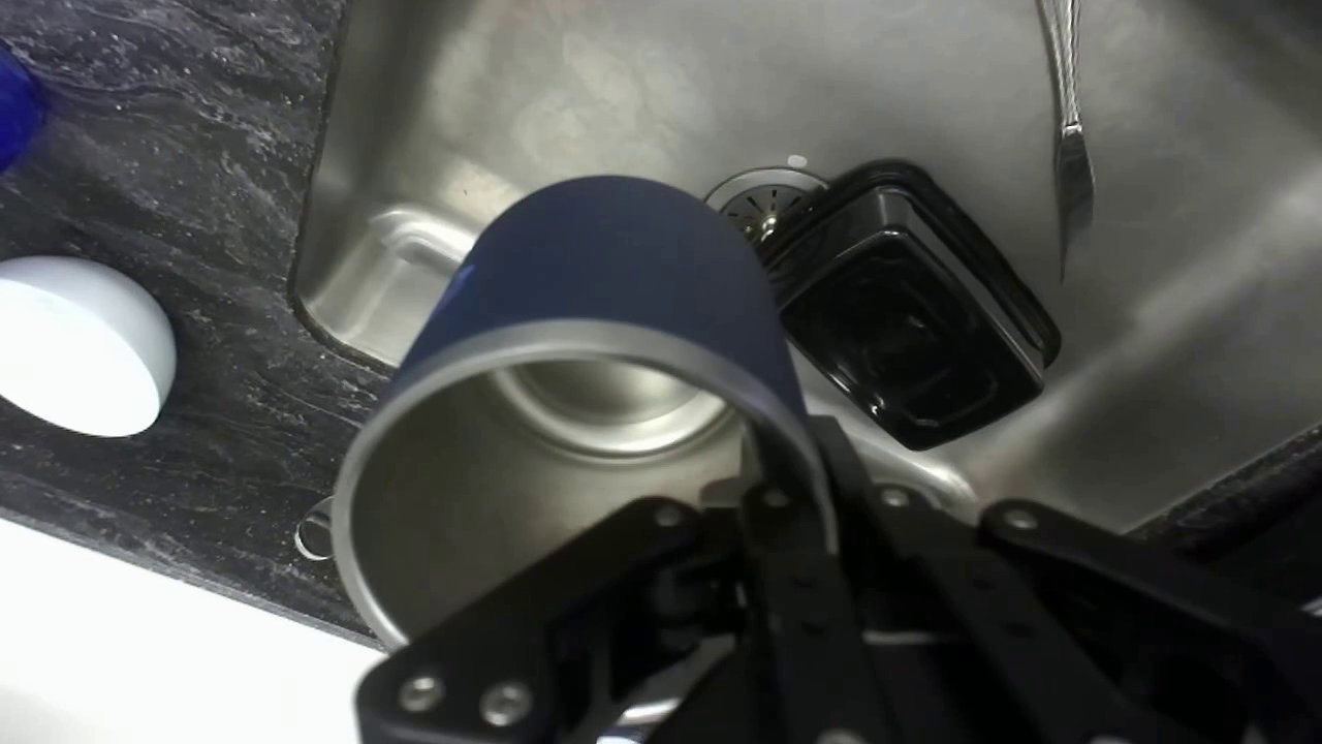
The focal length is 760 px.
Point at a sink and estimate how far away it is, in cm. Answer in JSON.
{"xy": [620, 94], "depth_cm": 47.4}
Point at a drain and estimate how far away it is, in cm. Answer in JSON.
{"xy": [759, 196], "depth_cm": 50.8}
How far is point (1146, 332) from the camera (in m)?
0.527
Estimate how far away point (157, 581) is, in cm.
49.4
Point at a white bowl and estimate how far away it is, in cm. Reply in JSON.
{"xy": [94, 346], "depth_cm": 42.0}
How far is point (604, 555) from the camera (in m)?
0.110
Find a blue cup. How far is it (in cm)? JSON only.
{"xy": [620, 259], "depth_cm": 14.5}
